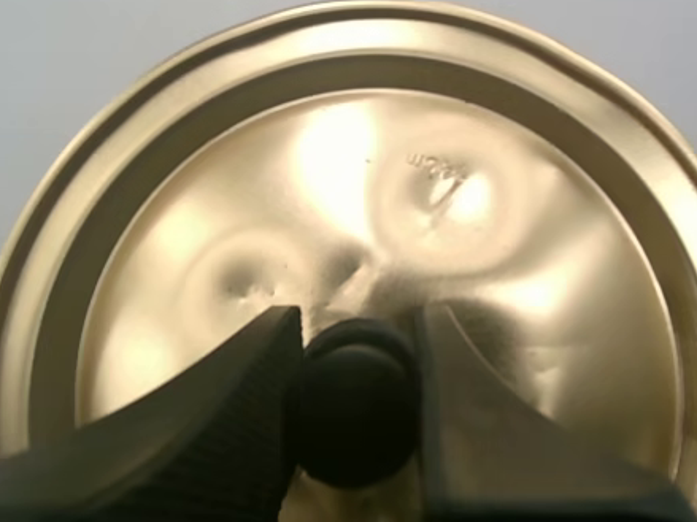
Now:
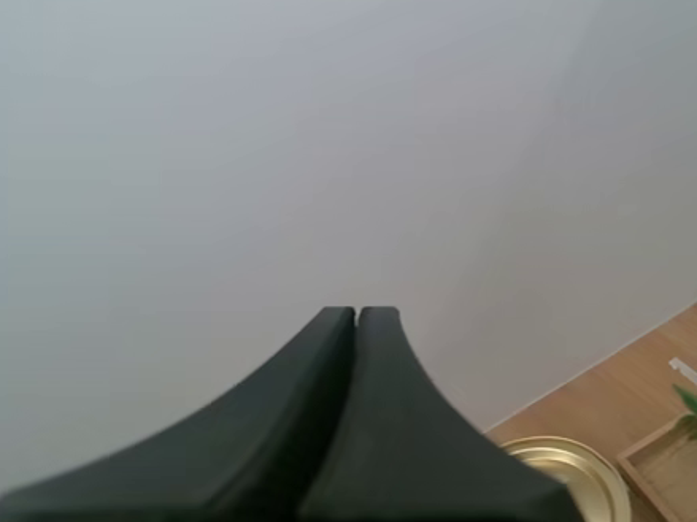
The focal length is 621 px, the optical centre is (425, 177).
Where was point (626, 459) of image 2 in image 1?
out of view
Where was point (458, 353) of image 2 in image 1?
out of view
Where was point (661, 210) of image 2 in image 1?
out of view
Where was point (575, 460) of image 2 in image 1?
out of view
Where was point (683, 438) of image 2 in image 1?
out of view
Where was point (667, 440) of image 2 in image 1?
out of view
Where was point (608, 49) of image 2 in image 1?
out of view
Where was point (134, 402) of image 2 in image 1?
out of view
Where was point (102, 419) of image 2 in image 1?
out of view
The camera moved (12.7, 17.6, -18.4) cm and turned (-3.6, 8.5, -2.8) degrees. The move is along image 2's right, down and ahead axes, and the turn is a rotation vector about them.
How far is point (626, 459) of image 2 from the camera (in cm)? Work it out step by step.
Same point in image 1: out of view, so can't triangulate
Depth by eye ~ 57.7 cm
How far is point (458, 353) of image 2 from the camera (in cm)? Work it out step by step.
Same point in image 1: out of view, so can't triangulate
Depth by eye ~ 68.1 cm
